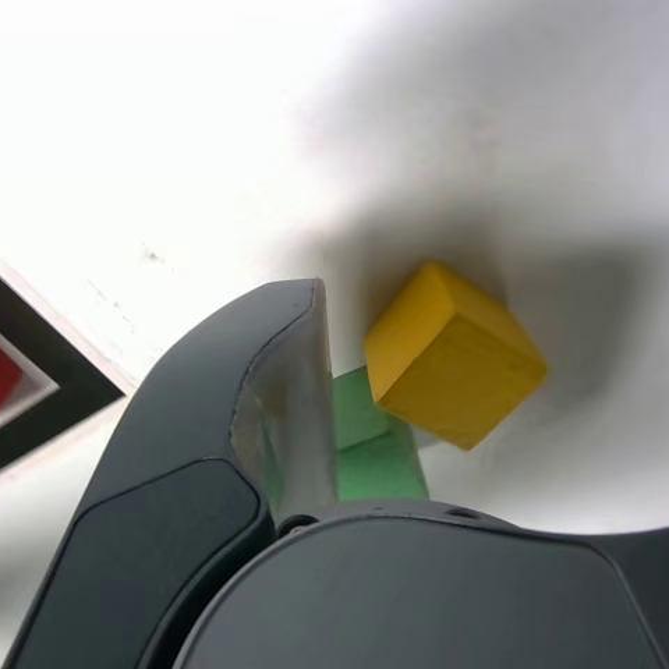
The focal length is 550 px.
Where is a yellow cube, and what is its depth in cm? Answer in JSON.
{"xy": [455, 363], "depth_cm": 16.6}
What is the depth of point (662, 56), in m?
0.160
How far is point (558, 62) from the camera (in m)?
0.159
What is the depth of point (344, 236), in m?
0.185
